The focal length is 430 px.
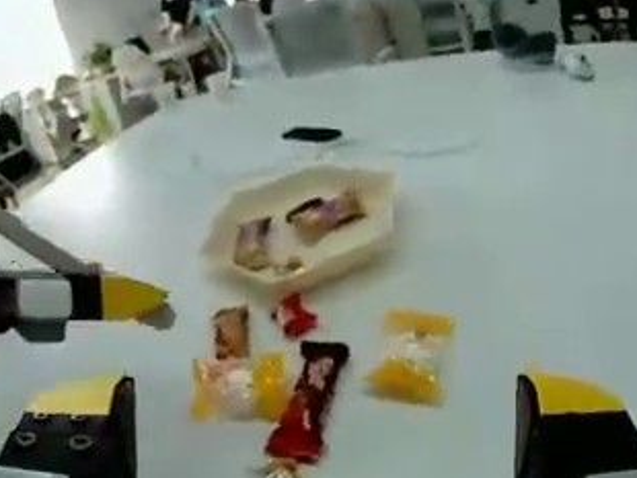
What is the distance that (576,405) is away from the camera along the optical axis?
7.5 cm

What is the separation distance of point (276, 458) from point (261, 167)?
48.1cm

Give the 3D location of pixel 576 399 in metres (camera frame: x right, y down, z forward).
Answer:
(0.054, 0.036, 0.077)

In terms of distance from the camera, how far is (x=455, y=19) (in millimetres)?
2385

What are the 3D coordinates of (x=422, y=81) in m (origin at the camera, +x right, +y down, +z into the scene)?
(0.224, -0.335, 0.870)

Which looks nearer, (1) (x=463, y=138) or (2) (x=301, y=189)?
(2) (x=301, y=189)

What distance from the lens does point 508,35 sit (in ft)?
2.716

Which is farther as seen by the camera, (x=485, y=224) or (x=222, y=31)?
(x=222, y=31)

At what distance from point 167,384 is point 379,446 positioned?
179mm

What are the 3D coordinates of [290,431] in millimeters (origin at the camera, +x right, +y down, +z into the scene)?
(-18, 126, 263)

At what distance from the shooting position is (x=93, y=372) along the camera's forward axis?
356 mm

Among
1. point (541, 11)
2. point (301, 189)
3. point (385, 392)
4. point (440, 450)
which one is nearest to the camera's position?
point (440, 450)

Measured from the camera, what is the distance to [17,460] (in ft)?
0.207

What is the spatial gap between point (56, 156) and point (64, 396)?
15.370 feet

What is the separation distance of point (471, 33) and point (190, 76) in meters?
2.566

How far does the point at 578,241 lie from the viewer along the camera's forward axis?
34.6 centimetres

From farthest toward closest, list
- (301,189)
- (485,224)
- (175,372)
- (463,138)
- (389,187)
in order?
(463,138), (301,189), (389,187), (485,224), (175,372)

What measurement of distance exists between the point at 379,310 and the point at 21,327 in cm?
26.2

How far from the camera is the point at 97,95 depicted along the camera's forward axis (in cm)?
361.1

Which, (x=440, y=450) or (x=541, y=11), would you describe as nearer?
(x=440, y=450)

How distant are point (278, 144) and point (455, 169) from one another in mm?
333

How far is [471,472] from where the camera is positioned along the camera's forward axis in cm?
21.6

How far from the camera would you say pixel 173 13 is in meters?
3.903
